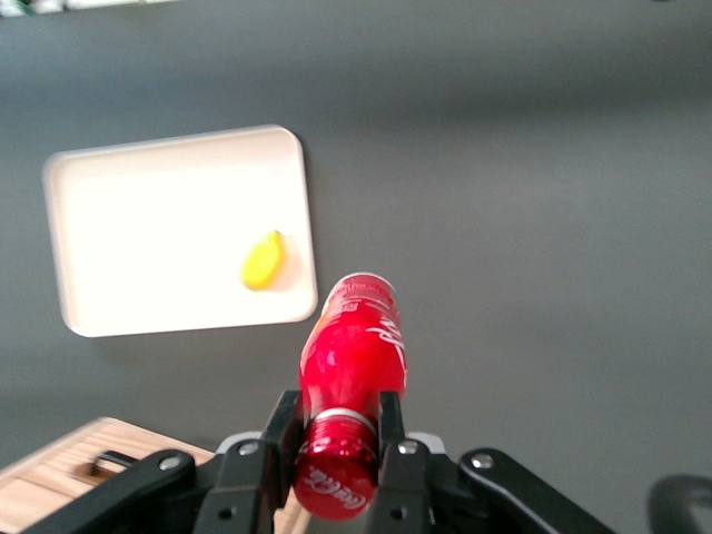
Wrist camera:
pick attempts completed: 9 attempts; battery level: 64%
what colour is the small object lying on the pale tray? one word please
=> yellow
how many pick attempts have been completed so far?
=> 9 attempts
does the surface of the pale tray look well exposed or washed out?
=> washed out, overexposed
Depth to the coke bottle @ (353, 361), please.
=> Roughly 0.167m
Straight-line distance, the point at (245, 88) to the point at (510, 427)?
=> Roughly 0.591m
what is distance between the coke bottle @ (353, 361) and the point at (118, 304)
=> Roughly 0.576m
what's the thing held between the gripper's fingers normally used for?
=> holding a drink
